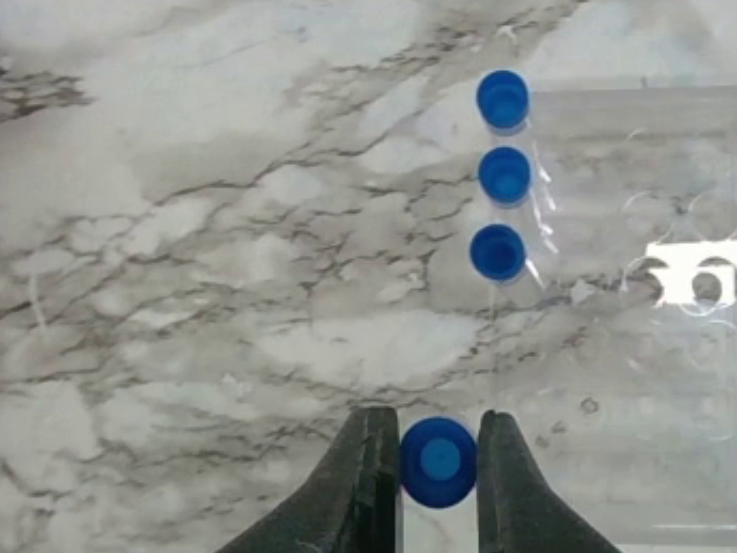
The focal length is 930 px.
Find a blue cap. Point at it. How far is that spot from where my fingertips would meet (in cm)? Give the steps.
Where the fingertips would meet: at (442, 433), depth ≈ 14.9 cm
Blue cap: at (434, 447), depth ≈ 14.1 cm
Forward = object depth − fingertip depth = 14.1 − 14.9 = -0.8 cm
Right of the fingertips ≈ -0.1 cm
Down from the fingertips ≈ 0.1 cm
Total distance = √(forward² + right² + down²) = √((-0.8)² + (-0.1)² + 0.1²) = 0.8 cm
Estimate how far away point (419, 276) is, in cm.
31.3
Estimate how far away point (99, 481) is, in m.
0.325
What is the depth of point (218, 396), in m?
0.320
